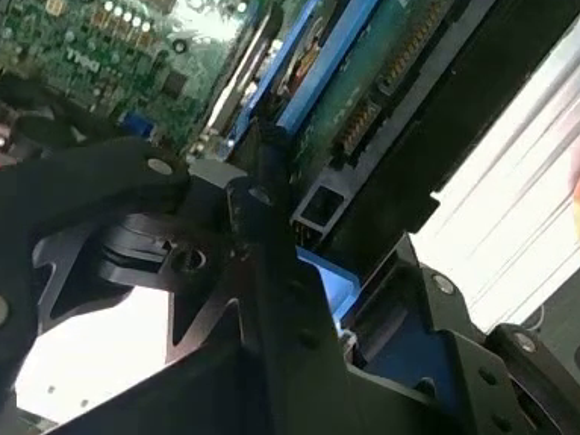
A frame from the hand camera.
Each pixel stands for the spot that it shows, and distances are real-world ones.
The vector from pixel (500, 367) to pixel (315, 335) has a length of 3.6 cm.
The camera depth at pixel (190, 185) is 11.1 cm.
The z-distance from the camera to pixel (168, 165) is 10.9 cm.
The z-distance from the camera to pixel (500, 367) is 9.9 cm.
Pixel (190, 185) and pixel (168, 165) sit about 0.5 cm from each other.
